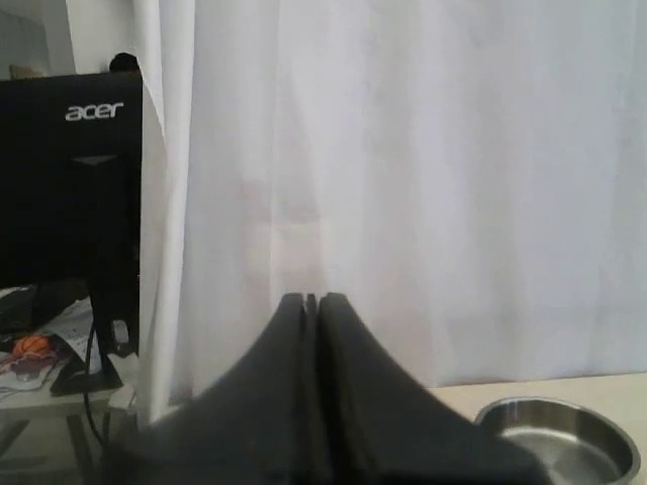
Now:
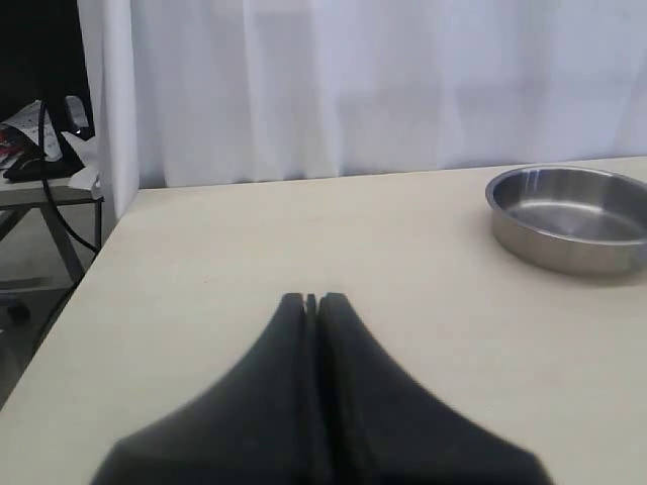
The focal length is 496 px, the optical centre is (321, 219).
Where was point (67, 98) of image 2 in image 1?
[114, 322]
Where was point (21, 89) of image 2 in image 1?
[65, 292]
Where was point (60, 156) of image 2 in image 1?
[99, 368]
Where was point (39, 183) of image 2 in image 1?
[81, 397]
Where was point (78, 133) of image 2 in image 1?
[119, 351]
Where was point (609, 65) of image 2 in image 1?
[569, 299]
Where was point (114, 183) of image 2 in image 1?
[151, 405]
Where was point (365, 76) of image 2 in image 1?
[366, 309]
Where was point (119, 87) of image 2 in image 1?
[165, 326]
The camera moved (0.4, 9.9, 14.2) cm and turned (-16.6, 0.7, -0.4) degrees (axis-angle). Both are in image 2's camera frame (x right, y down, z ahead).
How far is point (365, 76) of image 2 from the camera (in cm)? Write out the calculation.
Match in image 1: (366, 309)
Lens distortion: small
Without the rotation = (366, 309) rotated by (16.6, -0.7, 0.4) degrees = (359, 164)
Parallax in y = 164 − 76 = 88 px
Pixels from centre = 164 − 219 = -55 px
Depth = (focal length × move down − pixels from centre × move ahead) ÷ parallax = (496 × 9.9 − (-55) × 14.2) ÷ 88 = (4910.4 − (-781)) ÷ 88 = 5691.4 ÷ 88 = 64.7 cm
